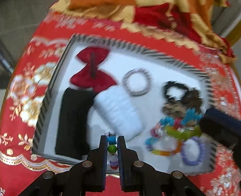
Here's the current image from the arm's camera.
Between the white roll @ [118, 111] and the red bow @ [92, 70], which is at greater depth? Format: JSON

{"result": "red bow"}

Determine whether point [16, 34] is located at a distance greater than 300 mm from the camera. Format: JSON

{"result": true}

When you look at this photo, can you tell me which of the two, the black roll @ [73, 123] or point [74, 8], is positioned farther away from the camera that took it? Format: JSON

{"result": "point [74, 8]"}

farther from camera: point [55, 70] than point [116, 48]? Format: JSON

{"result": false}

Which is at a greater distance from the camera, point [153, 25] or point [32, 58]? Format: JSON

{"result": "point [153, 25]"}

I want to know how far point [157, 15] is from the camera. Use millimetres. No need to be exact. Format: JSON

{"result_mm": 328}

